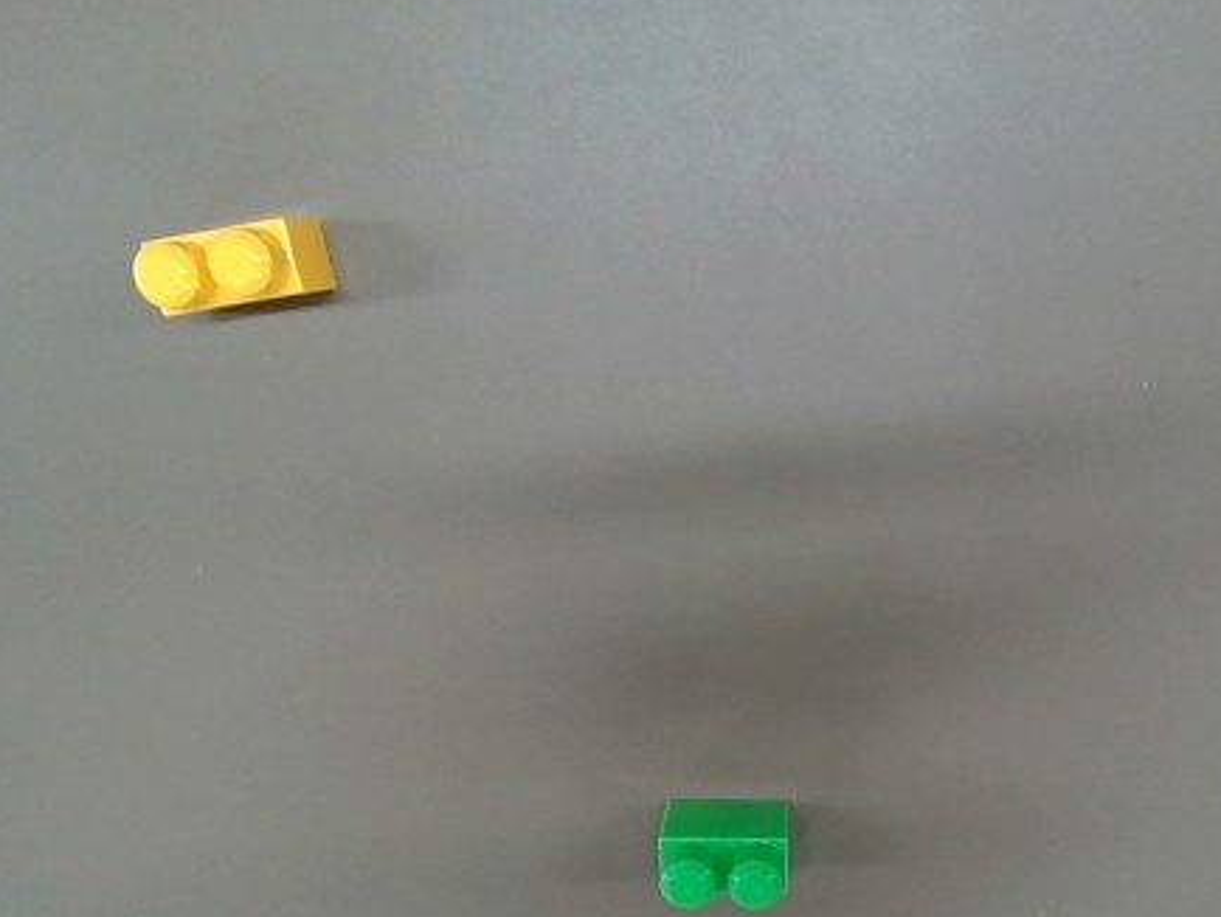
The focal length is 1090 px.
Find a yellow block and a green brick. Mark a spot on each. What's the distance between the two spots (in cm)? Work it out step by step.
Yellow block: pixel (232, 268), depth ≈ 45.0 cm
Green brick: pixel (724, 859), depth ≈ 51.5 cm
Difference across the image ≈ 33.2 cm
Depth difference = 51.5 − 45.0 = 6.5 cm
Total distance = √(difference across the image² + depth difference²) = √(33.2² + 6.5²) = 33.8 cm
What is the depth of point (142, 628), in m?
0.532
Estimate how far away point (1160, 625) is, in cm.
52.2
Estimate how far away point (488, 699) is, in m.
0.540
